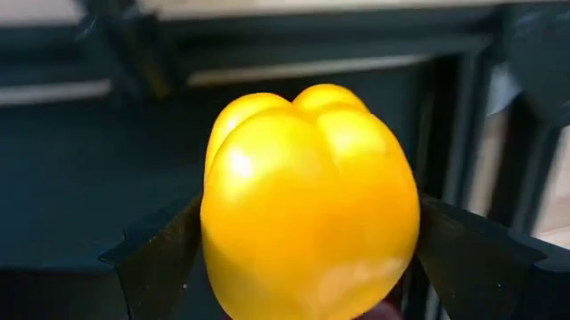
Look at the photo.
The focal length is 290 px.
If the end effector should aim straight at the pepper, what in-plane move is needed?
Left by 0.1 inches; up by 0.6 inches.
